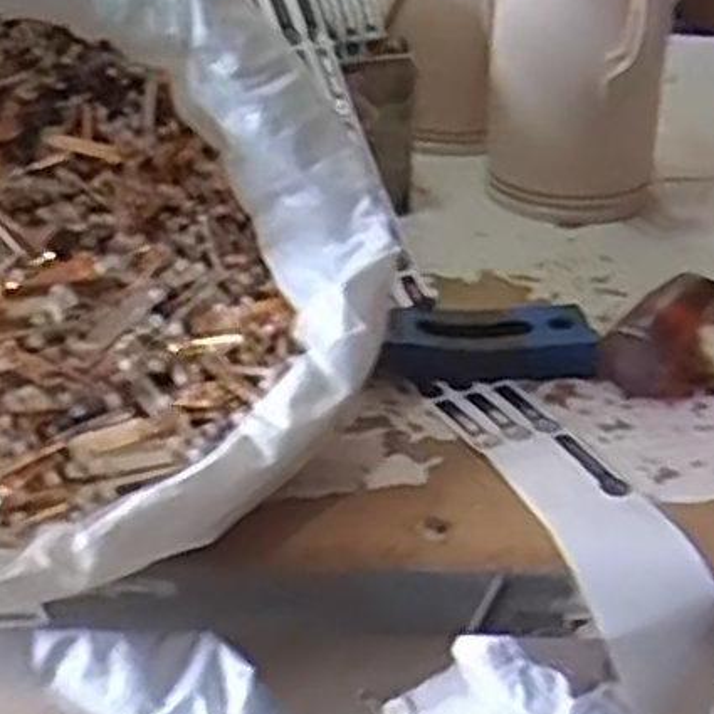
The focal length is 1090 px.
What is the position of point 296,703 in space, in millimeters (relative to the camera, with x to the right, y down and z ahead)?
(-69, 406, 1320)

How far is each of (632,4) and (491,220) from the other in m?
0.194

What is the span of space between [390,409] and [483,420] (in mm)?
51

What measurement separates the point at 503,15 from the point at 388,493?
445 mm

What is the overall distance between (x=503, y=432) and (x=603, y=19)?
1.131 ft

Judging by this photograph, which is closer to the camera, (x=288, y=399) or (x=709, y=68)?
(x=288, y=399)

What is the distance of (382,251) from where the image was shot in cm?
56.6

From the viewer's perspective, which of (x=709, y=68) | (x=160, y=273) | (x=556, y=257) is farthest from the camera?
(x=709, y=68)

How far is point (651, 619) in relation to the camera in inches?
19.22

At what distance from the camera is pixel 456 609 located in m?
0.511

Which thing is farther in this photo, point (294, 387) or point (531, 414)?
point (531, 414)

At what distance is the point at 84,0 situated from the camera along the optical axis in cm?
53.9

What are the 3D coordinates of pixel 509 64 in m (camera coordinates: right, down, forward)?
(0.118, -0.226, 0.821)

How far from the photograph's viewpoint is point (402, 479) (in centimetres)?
54.1

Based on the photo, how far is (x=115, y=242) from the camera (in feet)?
1.960

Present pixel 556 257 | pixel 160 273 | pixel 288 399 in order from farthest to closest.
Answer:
pixel 556 257 → pixel 160 273 → pixel 288 399

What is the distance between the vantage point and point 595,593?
49.7 centimetres

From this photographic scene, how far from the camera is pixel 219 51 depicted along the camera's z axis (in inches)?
21.45

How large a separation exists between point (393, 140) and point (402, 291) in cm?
16.1

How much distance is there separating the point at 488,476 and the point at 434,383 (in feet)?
0.311

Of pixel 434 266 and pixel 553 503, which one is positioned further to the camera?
pixel 434 266

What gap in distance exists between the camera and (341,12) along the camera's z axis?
808 millimetres

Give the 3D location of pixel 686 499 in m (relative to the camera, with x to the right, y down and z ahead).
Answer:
(0.162, 0.070, 0.531)
